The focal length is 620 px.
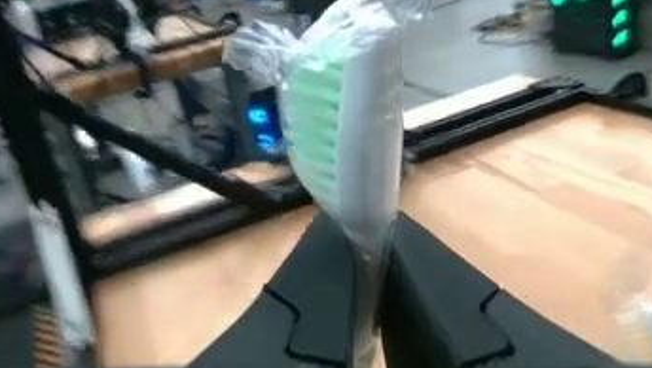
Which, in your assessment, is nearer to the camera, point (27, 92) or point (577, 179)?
point (27, 92)

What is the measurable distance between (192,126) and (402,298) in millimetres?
3110

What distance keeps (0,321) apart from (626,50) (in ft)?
12.427

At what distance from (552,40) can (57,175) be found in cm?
382.4

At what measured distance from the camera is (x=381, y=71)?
0.087 meters

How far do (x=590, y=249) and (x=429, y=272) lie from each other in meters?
0.553

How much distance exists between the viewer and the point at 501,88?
1.030 meters

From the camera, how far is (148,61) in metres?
1.862

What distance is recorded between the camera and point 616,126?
80.6cm

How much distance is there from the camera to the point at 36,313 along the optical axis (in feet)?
2.208

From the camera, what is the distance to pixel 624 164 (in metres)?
0.713

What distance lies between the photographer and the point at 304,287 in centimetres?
7.6

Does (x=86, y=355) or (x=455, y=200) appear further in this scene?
(x=455, y=200)

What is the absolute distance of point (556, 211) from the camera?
65.0cm

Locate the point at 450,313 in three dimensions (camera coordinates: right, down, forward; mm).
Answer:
(14, 14, 71)

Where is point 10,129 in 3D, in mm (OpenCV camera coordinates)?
(-319, -55, 609)

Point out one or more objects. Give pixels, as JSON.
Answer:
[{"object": "green-and-white toothbrush", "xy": [347, 109]}]

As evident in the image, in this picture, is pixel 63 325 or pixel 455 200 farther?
pixel 455 200
